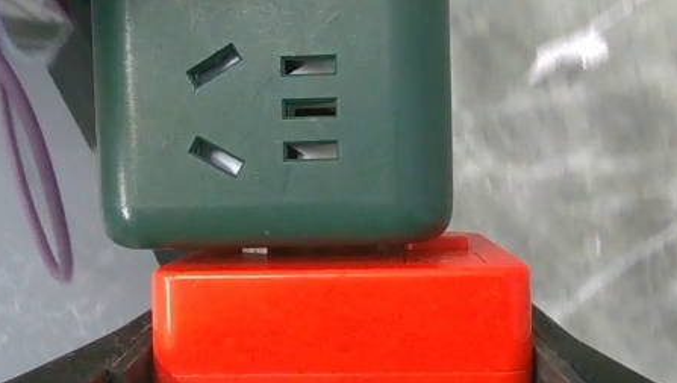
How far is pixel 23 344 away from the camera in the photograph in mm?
477

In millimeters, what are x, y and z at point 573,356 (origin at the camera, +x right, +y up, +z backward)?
(35, -25, -95)

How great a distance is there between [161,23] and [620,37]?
19.4 cm

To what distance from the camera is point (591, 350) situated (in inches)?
3.86

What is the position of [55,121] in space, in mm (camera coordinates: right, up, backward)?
(-178, 44, -428)

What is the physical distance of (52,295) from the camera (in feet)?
1.474

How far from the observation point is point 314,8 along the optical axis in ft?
0.313

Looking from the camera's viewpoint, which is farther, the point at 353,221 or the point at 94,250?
the point at 94,250

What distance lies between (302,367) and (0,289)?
460 millimetres

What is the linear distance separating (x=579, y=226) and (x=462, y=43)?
3.52 inches

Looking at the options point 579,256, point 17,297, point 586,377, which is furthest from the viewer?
point 17,297

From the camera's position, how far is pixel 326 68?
0.315ft

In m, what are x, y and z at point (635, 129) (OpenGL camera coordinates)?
(0.111, 0.023, -0.239)

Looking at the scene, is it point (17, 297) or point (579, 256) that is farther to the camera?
point (17, 297)

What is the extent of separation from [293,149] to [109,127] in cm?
2.9

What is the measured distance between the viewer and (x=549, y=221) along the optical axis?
261 millimetres

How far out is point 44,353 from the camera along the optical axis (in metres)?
0.463

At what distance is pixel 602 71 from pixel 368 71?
180mm

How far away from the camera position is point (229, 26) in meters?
0.097

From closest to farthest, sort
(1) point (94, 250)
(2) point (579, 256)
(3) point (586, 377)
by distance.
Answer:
(3) point (586, 377) → (2) point (579, 256) → (1) point (94, 250)

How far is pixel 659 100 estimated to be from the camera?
23.3 centimetres
